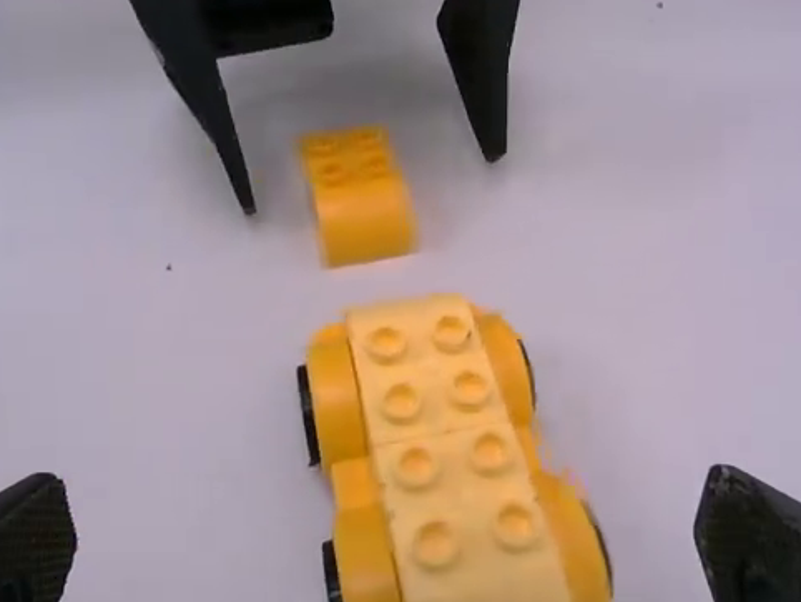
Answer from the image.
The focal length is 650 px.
Zoomed in at the top of this image and scrolling down, which of the black wheel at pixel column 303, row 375 or the yellow block at pixel column 366, row 222 comes into view first? -> the yellow block
If y grows downward from the top of the photo, does the black wheel have a bigger y than the yellow block at pixel column 366, row 222? -> yes
